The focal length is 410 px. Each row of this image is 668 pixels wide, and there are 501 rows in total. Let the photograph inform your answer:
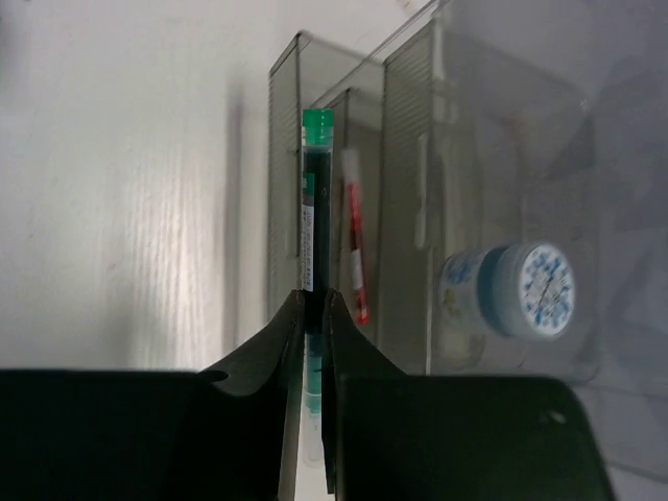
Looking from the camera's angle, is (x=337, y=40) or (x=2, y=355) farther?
(x=337, y=40)

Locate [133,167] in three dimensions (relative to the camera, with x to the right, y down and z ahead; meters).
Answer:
(-0.153, -0.068, 0.309)

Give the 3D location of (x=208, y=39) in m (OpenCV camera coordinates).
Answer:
(-0.109, -0.188, 0.350)

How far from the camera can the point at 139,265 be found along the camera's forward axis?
30.5 centimetres

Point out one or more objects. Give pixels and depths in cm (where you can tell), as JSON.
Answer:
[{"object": "blue-white roll", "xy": [517, 292], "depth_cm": 25.7}, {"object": "red-white pen", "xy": [355, 241]}, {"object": "green cap", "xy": [318, 127], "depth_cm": 11.8}]

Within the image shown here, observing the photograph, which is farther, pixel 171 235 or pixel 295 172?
pixel 171 235

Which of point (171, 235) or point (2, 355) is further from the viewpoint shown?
point (171, 235)

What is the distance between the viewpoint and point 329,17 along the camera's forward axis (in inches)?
16.49

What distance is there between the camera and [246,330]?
0.34 meters

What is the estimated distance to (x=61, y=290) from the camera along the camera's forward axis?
278 millimetres

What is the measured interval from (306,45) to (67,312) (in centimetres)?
25.0

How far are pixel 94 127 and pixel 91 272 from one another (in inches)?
4.22

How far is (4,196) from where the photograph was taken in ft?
0.88

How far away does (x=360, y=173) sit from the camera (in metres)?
0.38

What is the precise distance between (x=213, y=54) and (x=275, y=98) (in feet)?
0.31

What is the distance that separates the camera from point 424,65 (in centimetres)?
27.5

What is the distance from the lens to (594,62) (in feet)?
1.25

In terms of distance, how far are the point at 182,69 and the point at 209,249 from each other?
5.97 inches
